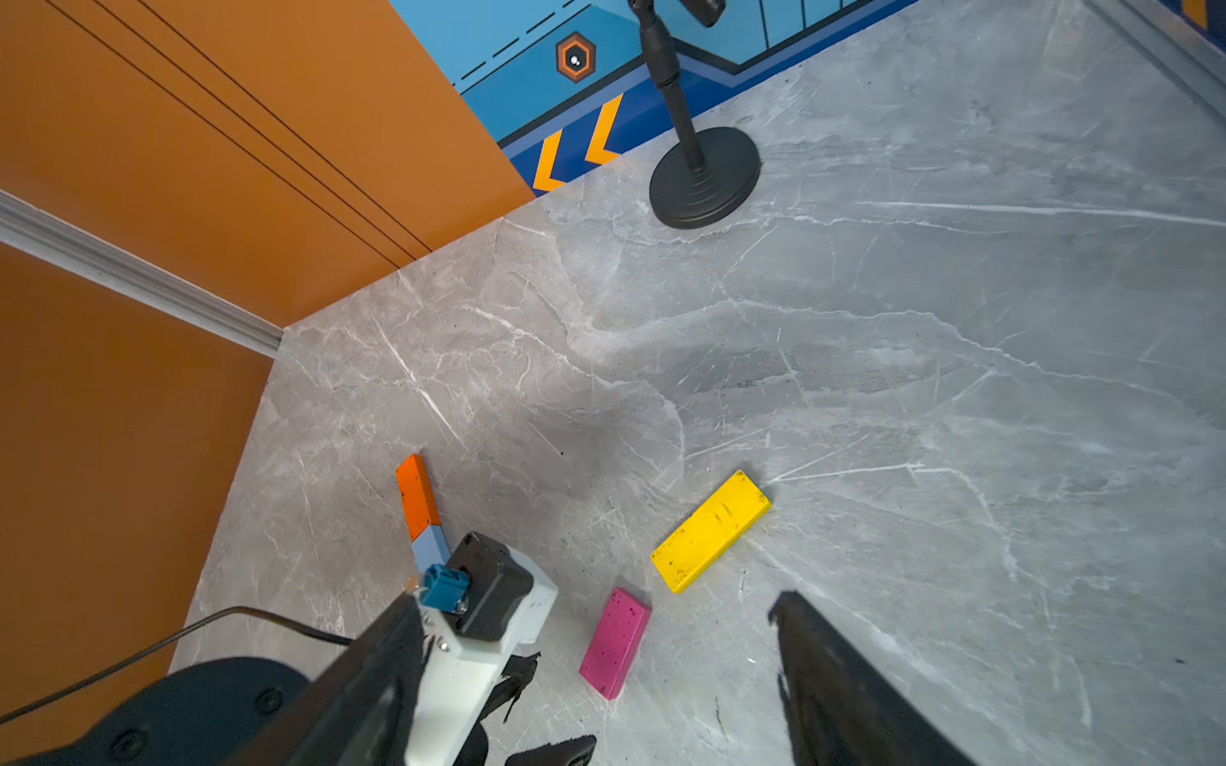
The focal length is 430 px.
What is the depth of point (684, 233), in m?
0.440
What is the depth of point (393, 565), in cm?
45.4
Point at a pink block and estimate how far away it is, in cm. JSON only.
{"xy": [623, 623], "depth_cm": 30.8}
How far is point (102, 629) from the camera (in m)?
0.557
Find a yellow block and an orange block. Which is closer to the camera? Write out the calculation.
Yellow block: pixel (738, 503), depth ≈ 30.2 cm
Orange block: pixel (410, 474), depth ≈ 47.3 cm
Compare the depths: 30.2 < 47.3
Closer to the camera: yellow block
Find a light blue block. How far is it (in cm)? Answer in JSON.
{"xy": [431, 551], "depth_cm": 41.7}
